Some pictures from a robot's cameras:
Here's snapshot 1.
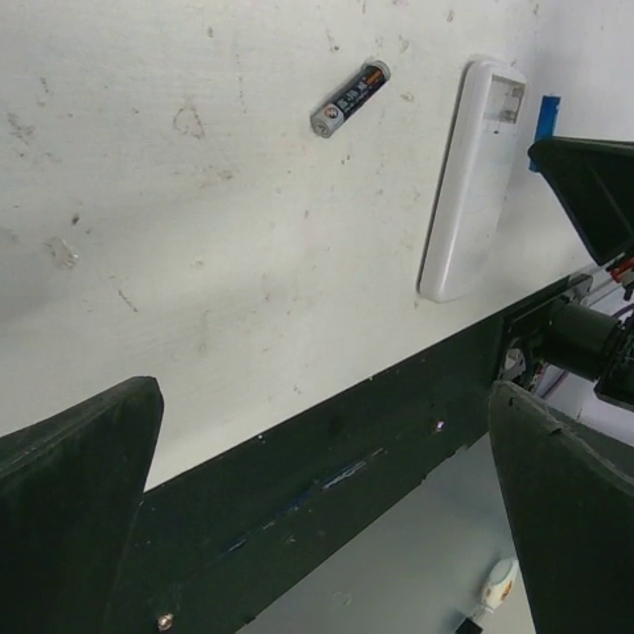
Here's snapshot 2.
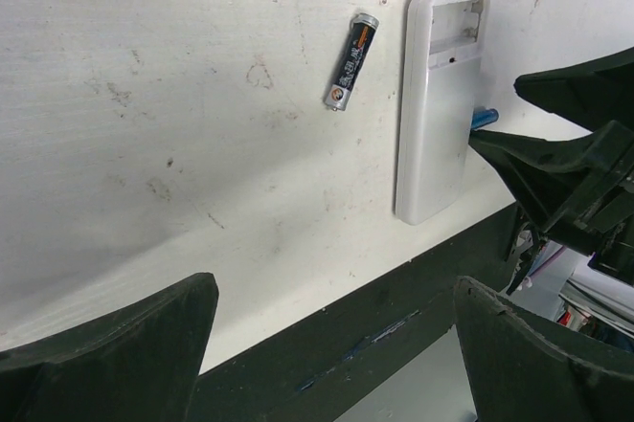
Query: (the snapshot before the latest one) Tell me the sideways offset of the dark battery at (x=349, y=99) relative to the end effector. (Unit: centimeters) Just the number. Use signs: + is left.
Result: -0.6
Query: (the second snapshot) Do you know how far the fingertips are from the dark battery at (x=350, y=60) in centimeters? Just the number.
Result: 10.1
